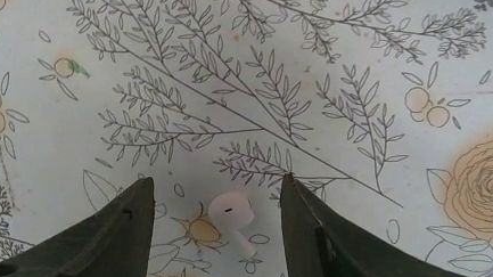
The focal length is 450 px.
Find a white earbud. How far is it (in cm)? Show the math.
Location: (229, 211)
Edge pixels: (226, 234), (252, 210)
Apparent span = sqrt((252 - 226)^2 + (234 - 210)^2) = 35 px
Real span ≈ 1.5 cm
Distance from the camera = focal length * real span / apparent span = 450 * 1.5 / 35 = 19.3 cm
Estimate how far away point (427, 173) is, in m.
0.17
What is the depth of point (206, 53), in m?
0.17
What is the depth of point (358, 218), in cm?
18.3
